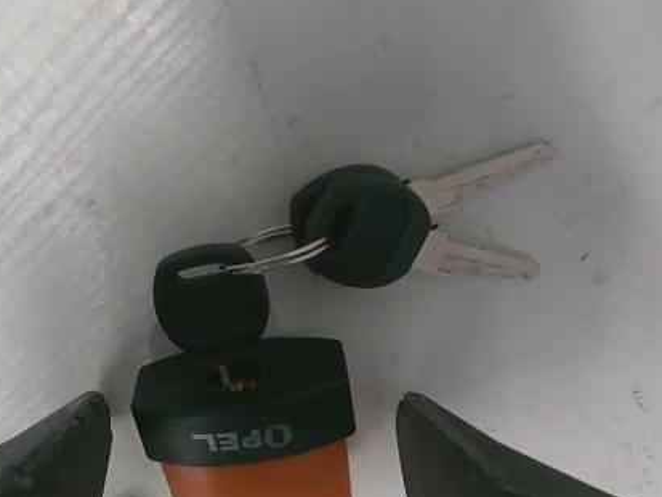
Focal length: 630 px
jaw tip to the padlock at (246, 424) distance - 2.4 cm.
